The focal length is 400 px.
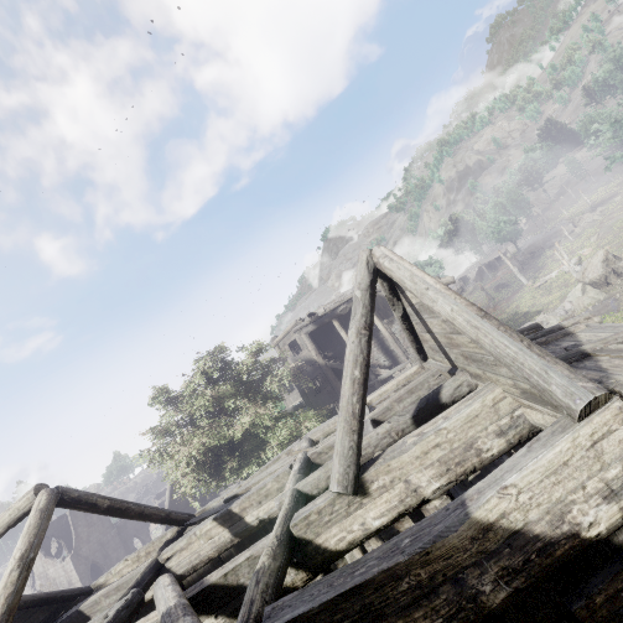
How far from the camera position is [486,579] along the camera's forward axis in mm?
4004

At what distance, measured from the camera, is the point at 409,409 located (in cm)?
847

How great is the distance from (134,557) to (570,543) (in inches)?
551

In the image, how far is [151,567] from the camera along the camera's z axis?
10.6 meters

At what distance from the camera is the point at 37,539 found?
7.93 metres

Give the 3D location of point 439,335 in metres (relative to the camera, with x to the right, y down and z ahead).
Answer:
(2.56, 0.46, 8.34)

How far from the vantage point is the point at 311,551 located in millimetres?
6639

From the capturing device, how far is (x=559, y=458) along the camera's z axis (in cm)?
410

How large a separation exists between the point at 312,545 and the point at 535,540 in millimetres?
3767

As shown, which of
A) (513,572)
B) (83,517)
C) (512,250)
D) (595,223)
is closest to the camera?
(513,572)

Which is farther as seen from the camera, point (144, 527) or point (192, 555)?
point (144, 527)

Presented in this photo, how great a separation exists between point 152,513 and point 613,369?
1153cm

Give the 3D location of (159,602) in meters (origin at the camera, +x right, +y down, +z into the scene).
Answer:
(-2.36, 4.43, 6.20)

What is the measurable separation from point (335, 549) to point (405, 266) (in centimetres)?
483

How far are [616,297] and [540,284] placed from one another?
1871 centimetres

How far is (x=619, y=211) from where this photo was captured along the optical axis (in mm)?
47322

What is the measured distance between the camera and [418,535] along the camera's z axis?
14.2ft

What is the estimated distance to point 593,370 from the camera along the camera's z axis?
552 centimetres

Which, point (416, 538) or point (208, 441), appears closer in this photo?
point (416, 538)

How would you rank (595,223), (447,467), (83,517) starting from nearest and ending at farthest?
1. (447,467)
2. (83,517)
3. (595,223)

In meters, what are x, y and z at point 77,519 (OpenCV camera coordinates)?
(-26.08, 22.98, 43.63)

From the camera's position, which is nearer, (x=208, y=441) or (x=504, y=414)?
(x=504, y=414)

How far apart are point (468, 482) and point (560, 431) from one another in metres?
7.79
